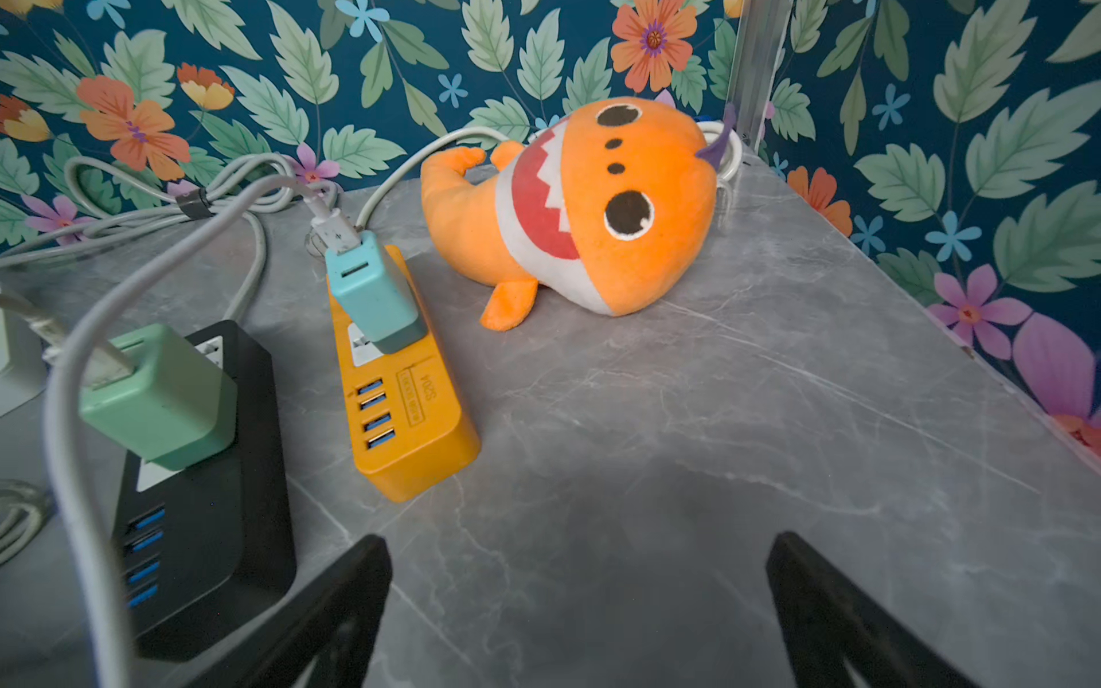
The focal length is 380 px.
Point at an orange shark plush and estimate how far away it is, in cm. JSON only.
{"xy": [595, 208], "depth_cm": 18.3}
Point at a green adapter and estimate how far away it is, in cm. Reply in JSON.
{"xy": [157, 395], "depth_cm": 14.5}
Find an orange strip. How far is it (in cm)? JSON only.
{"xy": [412, 417], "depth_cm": 17.3}
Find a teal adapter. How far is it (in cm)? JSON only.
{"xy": [373, 292], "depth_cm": 16.8}
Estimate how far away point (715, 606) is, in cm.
14.9
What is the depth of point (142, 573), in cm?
14.5
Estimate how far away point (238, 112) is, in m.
0.346
